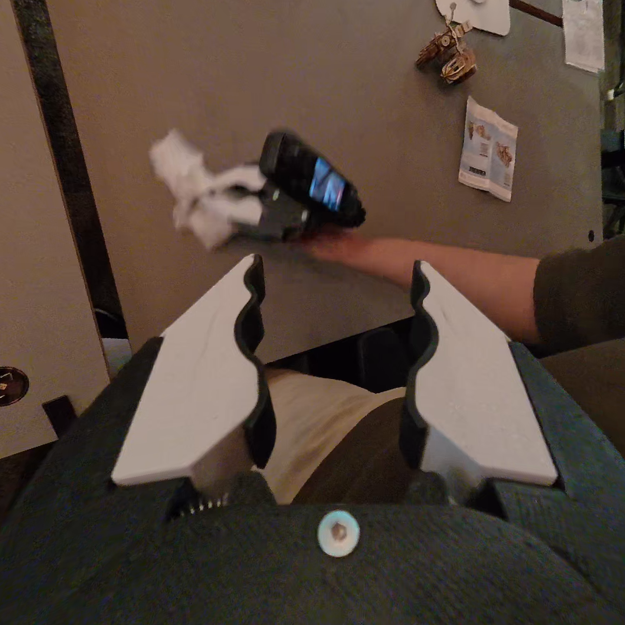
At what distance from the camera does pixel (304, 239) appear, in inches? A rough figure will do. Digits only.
16
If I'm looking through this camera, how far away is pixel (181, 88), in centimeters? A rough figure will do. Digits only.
40
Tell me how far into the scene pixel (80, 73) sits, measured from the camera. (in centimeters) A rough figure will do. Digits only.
36
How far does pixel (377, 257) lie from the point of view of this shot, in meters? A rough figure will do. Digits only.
0.40
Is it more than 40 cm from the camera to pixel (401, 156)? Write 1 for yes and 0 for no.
1
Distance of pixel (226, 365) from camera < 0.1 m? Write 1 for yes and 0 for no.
1
